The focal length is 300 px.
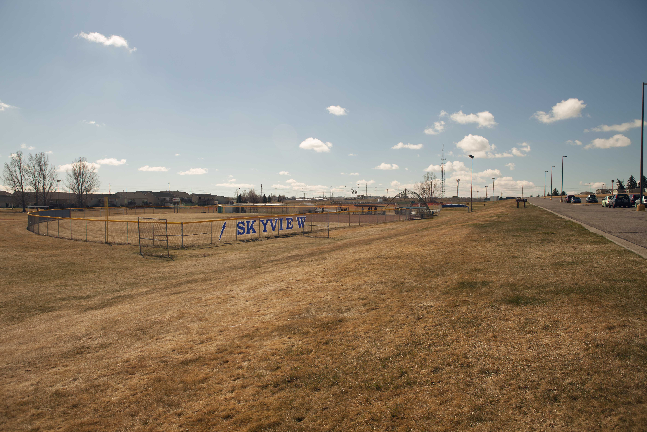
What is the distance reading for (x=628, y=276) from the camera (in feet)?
23.5

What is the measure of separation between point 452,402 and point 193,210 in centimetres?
7539

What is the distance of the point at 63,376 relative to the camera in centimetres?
605

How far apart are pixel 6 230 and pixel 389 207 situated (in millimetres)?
57248

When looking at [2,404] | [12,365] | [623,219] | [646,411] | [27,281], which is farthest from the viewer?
[623,219]

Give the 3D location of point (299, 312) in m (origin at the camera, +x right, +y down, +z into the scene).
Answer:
(-0.66, 2.67, 8.41)

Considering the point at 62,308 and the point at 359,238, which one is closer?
the point at 62,308

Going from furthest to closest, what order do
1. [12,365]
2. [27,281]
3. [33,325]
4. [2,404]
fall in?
1. [27,281]
2. [33,325]
3. [12,365]
4. [2,404]

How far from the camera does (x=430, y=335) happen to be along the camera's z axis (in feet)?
20.2

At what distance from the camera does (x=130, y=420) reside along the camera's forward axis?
4.73 metres

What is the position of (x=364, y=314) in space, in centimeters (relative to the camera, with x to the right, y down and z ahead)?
(106, 253, 774)

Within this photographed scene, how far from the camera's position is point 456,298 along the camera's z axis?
7.75 metres

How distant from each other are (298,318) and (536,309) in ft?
17.8

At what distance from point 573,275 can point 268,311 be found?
8233 mm

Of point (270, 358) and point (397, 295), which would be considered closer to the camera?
point (270, 358)

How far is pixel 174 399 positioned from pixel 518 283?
821 centimetres

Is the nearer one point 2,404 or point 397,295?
point 2,404

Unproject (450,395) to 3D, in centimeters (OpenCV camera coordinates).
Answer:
(184, 259, 437)

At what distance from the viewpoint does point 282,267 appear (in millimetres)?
14570

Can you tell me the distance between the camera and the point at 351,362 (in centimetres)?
564

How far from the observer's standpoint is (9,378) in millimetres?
6082

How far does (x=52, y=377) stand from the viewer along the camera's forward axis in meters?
6.04

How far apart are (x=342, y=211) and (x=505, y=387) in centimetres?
6145
